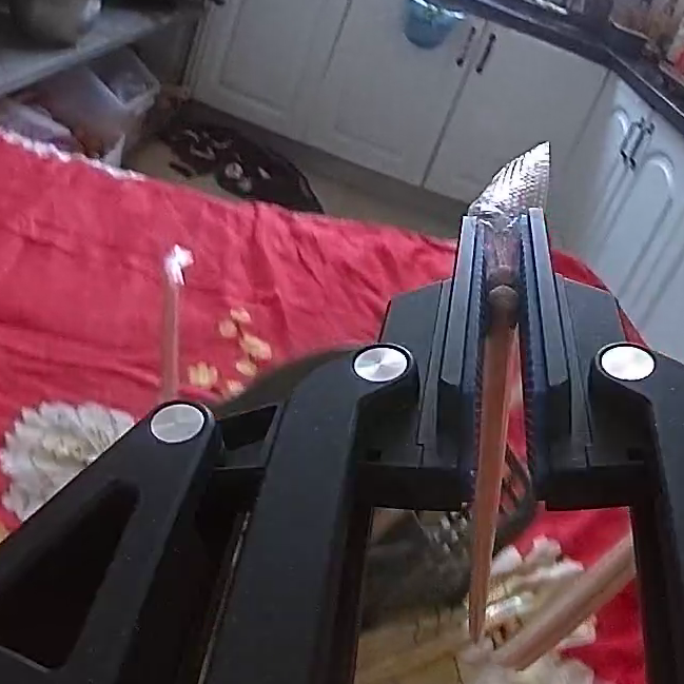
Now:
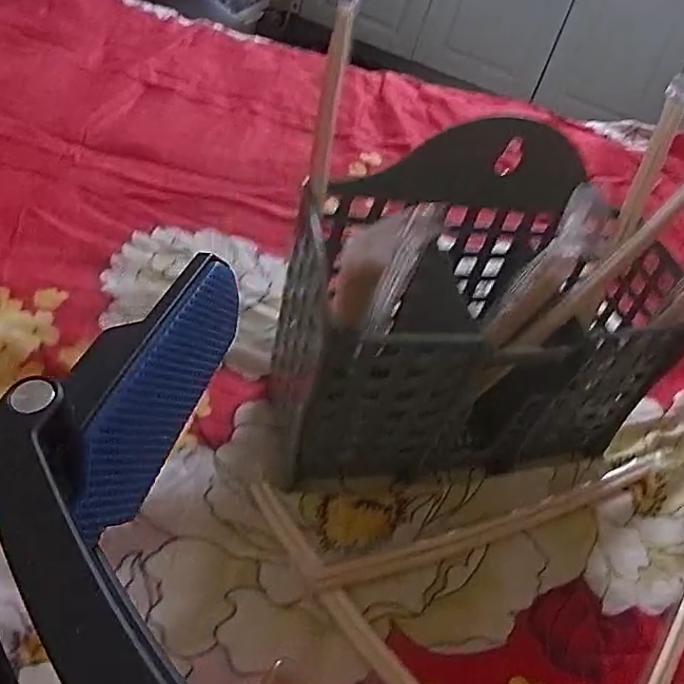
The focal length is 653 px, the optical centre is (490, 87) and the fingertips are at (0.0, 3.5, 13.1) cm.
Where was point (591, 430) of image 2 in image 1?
[451, 584]
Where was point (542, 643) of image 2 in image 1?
out of view
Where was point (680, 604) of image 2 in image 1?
out of view
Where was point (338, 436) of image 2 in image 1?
[215, 613]
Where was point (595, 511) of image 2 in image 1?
[457, 658]
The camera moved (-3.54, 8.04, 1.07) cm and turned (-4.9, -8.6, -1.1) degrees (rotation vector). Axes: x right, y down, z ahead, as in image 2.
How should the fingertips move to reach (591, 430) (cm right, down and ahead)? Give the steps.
In image 1: (451, 584)
Lens distortion: too large to triangulate
Depth ~ 29.9 cm
Right of the camera ~ 5.2 cm
Down from the camera ~ 17.6 cm
Offset = (right, down, depth) - fingertips = (5.2, 17.6, 29.9) - (0.0, 3.5, 13.1) = (5.2, 14.1, 16.8) cm
If I closed now, would that point be between the fingertips? no
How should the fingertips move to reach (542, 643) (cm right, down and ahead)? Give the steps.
In image 1: out of view, so can't triangulate
Depth ~ 19.5 cm
Right of the camera ~ 2.1 cm
Down from the camera ~ 23.0 cm
Offset = (right, down, depth) - fingertips = (2.1, 23.0, 19.5) - (0.0, 3.5, 13.1) = (2.1, 19.5, 6.4) cm
If I closed now, would that point be between the fingertips? no
